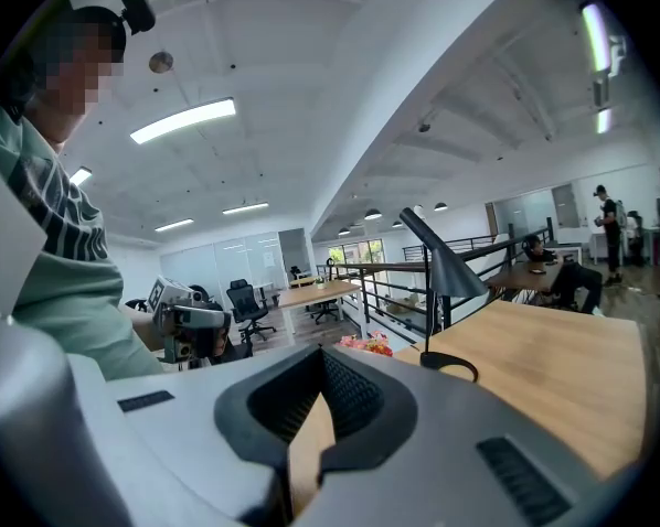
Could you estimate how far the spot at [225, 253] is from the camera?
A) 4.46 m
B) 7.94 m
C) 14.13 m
A) 4.46 m
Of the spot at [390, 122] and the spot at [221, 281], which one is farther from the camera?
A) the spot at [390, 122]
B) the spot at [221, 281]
B) the spot at [221, 281]
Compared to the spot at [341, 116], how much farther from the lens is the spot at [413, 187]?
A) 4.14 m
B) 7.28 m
A) 4.14 m
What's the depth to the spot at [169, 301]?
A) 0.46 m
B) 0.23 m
B) 0.23 m
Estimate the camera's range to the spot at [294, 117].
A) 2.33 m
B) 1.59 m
A) 2.33 m
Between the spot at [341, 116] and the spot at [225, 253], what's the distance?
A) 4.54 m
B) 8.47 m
A) 4.54 m
